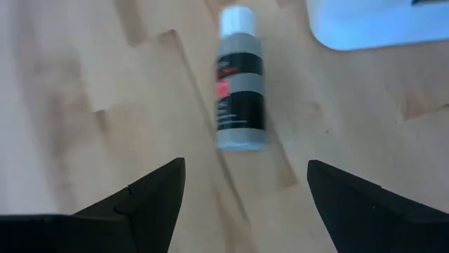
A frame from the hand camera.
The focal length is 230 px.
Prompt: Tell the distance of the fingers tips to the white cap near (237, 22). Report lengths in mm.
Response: 105

